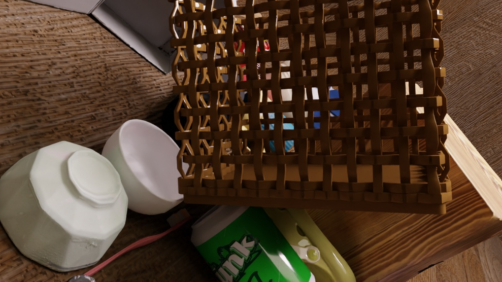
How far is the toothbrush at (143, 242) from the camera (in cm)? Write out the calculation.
Opposite edges: (91, 276), (188, 212)
Real size across the view ≈ 11.7 cm
Apparent size = sqrt((188 - 91)^2 + (276 - 212)^2) = 116 px
Focal length ≈ 470 px
Distance = focal length * real size / apparent size = 470 * 11.7 / 116 = 47.4 cm
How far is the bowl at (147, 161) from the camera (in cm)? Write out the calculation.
Opposite edges: (143, 120), (143, 214)
Real size across the view ≈ 10.3 cm
Apparent size = 214 - 120 = 94 px
Distance = focal length * real size / apparent size = 470 * 10.3 / 94 = 51.5 cm
